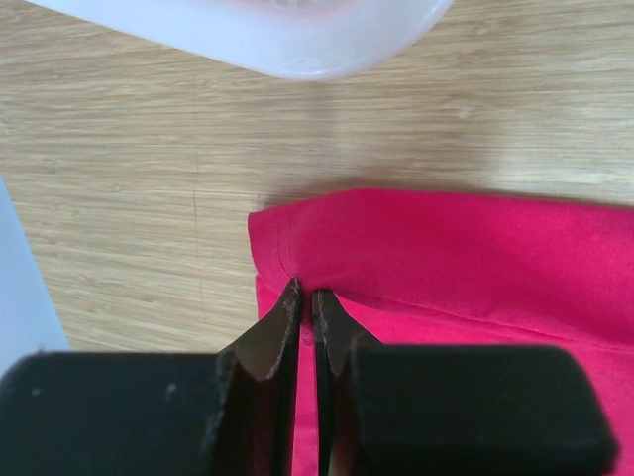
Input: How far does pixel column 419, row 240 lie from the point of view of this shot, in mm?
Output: 187 mm
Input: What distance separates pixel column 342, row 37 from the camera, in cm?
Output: 8.0 cm
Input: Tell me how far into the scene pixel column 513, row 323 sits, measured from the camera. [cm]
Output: 18.8 cm
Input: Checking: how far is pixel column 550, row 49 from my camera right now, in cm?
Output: 15.3 cm
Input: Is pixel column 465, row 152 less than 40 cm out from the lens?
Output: yes
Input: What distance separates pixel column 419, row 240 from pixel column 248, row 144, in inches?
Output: 4.2 in
